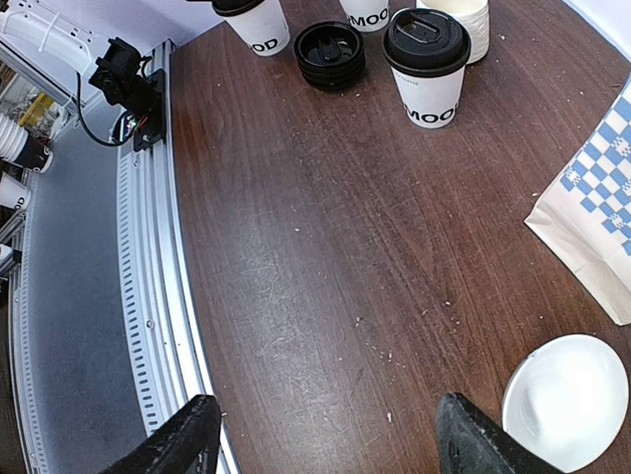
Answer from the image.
Which is the closer of the two, the point at (492, 44) or the point at (415, 46)?
[1] the point at (415, 46)
[2] the point at (492, 44)
=> 1
how far away is the point at (173, 221) from the camera in this shot
[1] 759mm
[2] 1283mm
[3] 2169mm
[4] 449mm
=> 4
From the viewpoint of this shot, is the point at (483, 158) under 150mm away?
[1] Yes
[2] No
=> 2
Is the point at (62, 250) or is the point at (258, 207) the farther one from the camera?
[1] the point at (62, 250)
[2] the point at (258, 207)
=> 1
Using depth, how far is the point at (62, 250) from the point at (483, 158)?
[1] 701mm
[2] 1129mm
=> 1
Is the point at (458, 172) less than 270mm away from where the picture was taken?
[1] Yes
[2] No
=> 2
